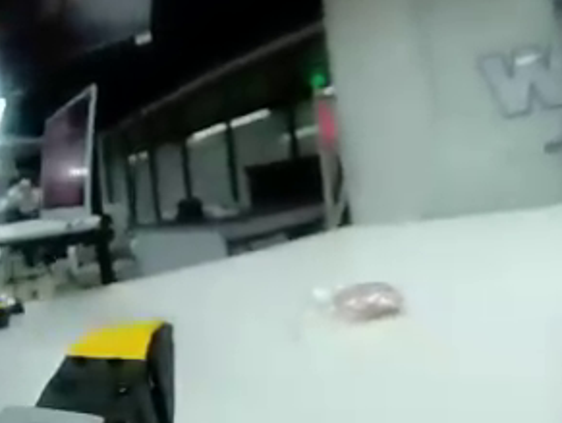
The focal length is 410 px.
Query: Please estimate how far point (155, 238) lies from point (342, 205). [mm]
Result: 1498 millimetres
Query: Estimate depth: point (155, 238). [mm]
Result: 2829 millimetres
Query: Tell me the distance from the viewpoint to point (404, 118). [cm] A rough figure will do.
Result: 294 centimetres
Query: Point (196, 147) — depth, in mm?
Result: 4649 millimetres
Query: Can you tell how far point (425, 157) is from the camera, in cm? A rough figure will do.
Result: 287 centimetres
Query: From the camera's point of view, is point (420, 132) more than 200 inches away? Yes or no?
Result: no
